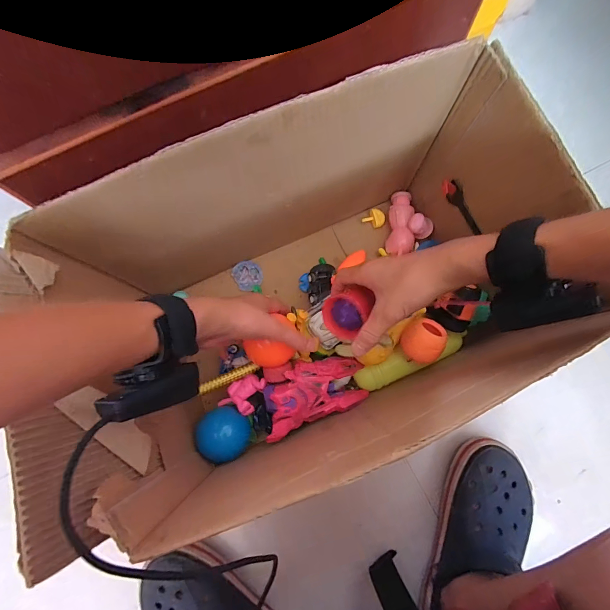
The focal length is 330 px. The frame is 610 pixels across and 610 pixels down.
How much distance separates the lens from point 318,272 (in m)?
0.467

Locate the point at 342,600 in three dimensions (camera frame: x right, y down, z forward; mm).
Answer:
(49, 382, 409)

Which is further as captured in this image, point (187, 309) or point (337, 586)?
point (337, 586)

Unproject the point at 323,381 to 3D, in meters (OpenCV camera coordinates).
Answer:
(0.024, 0.094, 0.404)

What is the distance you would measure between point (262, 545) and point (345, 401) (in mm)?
223

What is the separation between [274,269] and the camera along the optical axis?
1.667 feet

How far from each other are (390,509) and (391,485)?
0.032 metres

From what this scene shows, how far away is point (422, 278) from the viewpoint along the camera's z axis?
27.6 cm

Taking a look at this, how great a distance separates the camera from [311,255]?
0.513m

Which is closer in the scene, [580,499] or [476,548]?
[476,548]

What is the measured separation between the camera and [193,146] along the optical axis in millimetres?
277

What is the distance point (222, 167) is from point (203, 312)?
0.468 feet

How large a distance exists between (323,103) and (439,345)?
0.274 m

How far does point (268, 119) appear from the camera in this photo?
10.96 inches

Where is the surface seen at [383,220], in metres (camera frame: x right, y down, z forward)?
(0.120, -0.128, 0.503)

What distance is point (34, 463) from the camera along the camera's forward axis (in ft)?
0.791

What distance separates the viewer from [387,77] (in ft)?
0.934

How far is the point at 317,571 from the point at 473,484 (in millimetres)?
235

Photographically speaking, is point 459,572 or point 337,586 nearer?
point 459,572

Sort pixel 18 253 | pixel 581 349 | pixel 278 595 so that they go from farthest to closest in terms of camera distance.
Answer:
pixel 278 595 > pixel 18 253 > pixel 581 349

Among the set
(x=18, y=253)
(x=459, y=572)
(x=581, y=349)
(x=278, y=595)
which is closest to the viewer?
(x=581, y=349)

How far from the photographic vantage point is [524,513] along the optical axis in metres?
0.390

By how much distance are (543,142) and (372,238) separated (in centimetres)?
25.2
